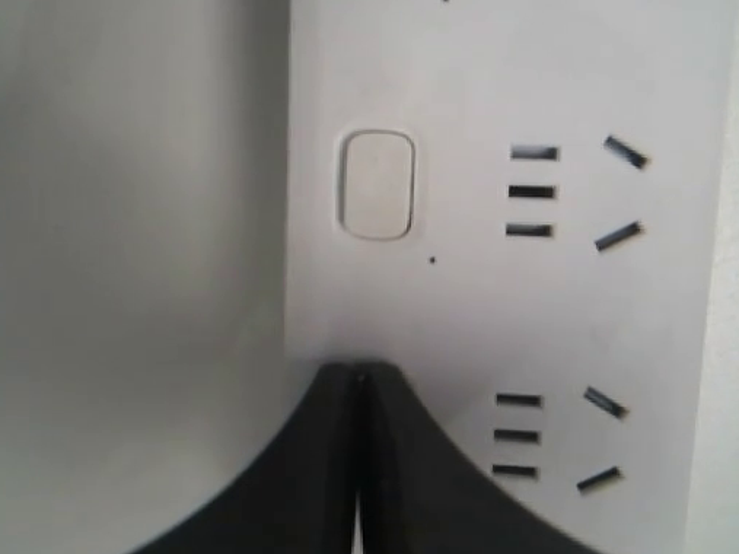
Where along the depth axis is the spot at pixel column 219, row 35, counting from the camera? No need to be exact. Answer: About 12 cm.
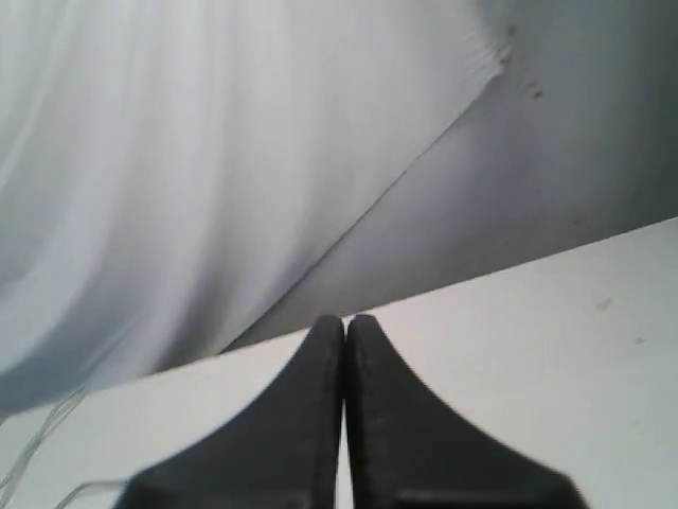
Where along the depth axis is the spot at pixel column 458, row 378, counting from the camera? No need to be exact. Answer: About 56 cm.
